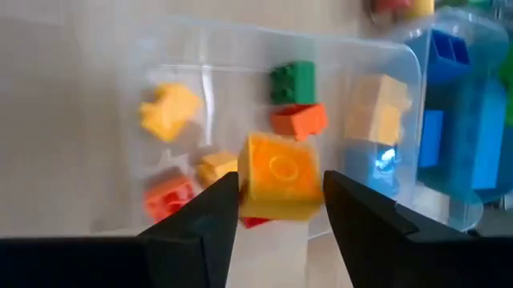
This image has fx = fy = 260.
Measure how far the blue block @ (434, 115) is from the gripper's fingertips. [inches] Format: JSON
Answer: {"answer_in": 10.6}
